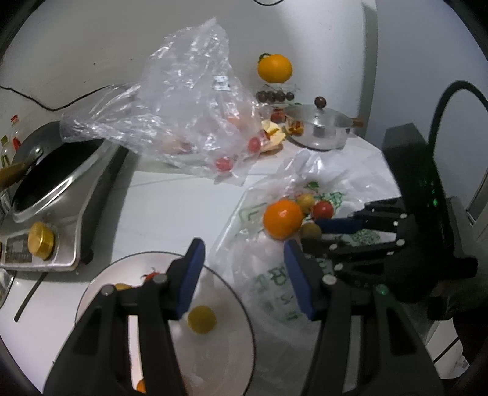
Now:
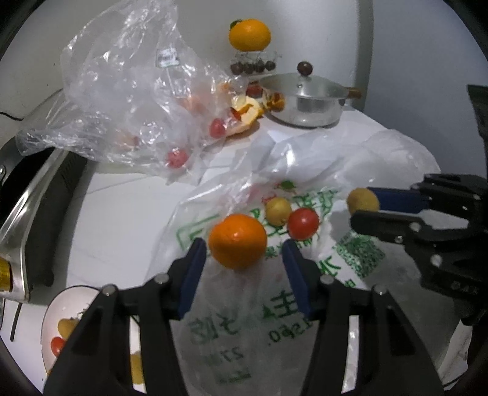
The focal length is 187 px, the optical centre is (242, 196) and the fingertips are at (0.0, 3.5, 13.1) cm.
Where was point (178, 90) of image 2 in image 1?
[229, 111]
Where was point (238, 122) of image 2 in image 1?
[269, 142]
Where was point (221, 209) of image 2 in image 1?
[271, 198]
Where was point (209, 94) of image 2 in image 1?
[250, 117]
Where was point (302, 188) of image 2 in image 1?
[322, 188]
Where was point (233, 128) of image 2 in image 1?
[266, 146]
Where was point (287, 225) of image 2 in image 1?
[312, 213]
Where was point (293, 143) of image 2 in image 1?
[320, 156]
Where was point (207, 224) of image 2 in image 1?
[261, 208]
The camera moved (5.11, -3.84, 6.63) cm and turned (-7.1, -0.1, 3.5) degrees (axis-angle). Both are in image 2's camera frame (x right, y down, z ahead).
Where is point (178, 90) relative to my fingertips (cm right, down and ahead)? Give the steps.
In image 1: (229, 111)
Lens distortion: too large to triangulate
Depth ≈ 20.4 cm
Right of the camera ≈ -8.3 cm
Down from the camera ≈ -13.8 cm
Offset = (right, down, depth) - fingertips = (-8.3, -13.8, 20.4) - (0.0, 3.5, 13.1) = (-8.3, -17.3, 7.3) cm
Between the fingers? no
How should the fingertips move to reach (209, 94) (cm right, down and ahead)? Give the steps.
In image 1: (250, 117)
Lens distortion: too large to triangulate
Depth ≈ 23.0 cm
Right of the camera ≈ -4.6 cm
Down from the camera ≈ -14.3 cm
Offset = (right, down, depth) - fingertips = (-4.6, -14.3, 23.0) - (0.0, 3.5, 13.1) = (-4.6, -17.8, 9.9) cm
Between the fingers? no
